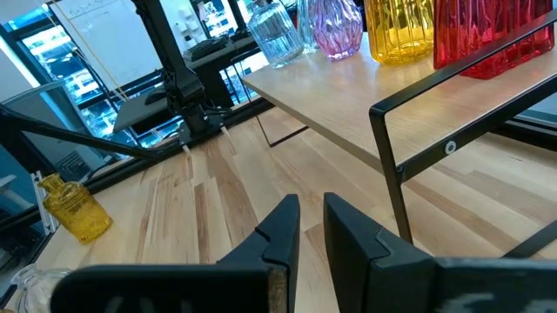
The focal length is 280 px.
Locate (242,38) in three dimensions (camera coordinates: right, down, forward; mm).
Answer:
(-169, -485, 1150)

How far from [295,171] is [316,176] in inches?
1.70

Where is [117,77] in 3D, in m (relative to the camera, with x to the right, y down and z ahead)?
(-1.777, -0.851, 2.996)

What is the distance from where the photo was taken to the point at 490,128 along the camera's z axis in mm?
157

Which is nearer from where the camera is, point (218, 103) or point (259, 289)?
point (259, 289)

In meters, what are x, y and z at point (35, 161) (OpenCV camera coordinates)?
(-0.559, 0.009, 0.627)

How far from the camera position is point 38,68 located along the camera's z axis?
291.3 cm

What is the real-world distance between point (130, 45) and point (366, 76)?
330.6 centimetres

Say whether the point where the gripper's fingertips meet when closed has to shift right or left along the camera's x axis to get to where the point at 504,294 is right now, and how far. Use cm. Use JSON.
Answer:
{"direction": "right", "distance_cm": 1.7}

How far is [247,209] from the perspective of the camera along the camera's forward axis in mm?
415

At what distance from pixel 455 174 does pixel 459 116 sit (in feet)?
0.65

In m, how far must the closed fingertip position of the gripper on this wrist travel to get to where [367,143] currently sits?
0.08

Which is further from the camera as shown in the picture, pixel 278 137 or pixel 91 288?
pixel 278 137

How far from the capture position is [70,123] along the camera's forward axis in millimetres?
1679

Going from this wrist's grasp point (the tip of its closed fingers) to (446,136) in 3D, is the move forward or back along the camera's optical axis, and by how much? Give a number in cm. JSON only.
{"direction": "forward", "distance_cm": 4.2}

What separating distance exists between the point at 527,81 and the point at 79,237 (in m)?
0.63

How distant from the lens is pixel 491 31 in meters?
0.19

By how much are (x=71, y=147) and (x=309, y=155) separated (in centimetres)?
177.7

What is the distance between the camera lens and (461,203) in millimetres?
290

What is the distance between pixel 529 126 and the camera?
326mm

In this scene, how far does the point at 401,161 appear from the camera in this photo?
147 mm

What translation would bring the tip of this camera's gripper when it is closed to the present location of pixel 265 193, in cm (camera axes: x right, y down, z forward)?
(-3.8, 3.7, 32.4)

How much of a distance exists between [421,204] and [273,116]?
1.515ft

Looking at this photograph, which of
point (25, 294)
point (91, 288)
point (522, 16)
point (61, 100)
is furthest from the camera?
point (61, 100)

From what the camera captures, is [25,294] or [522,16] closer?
[522,16]

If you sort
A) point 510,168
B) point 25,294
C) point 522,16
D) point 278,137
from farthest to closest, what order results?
point 278,137 → point 25,294 → point 510,168 → point 522,16

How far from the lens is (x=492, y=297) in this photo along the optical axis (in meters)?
0.04
